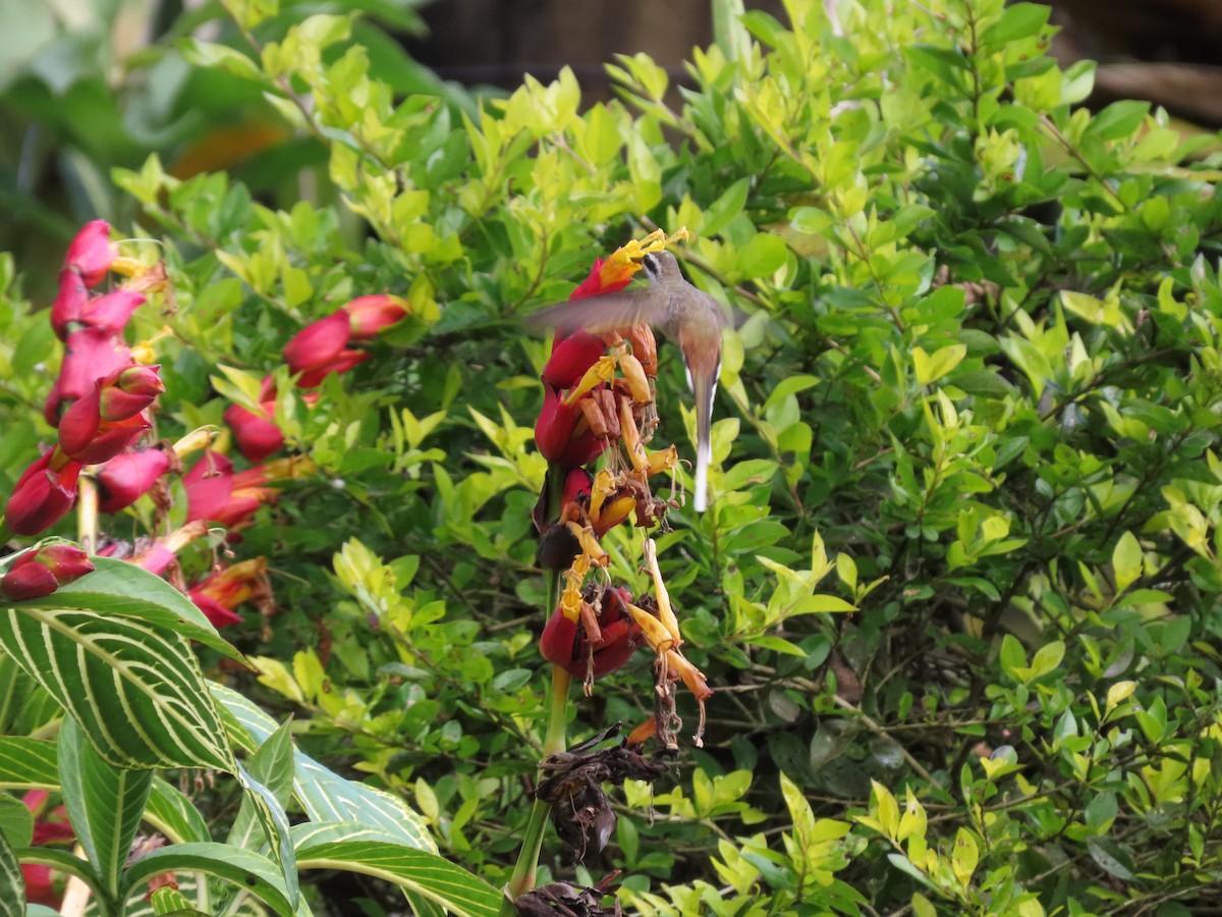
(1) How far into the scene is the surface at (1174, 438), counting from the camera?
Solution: 55.0 in
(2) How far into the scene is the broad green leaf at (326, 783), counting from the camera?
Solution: 47.8 in
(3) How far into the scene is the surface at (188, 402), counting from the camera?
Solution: 63.8 in
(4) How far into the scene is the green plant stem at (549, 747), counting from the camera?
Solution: 39.0 in
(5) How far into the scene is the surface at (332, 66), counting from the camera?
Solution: 64.9 in
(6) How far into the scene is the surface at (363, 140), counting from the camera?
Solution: 64.0 in
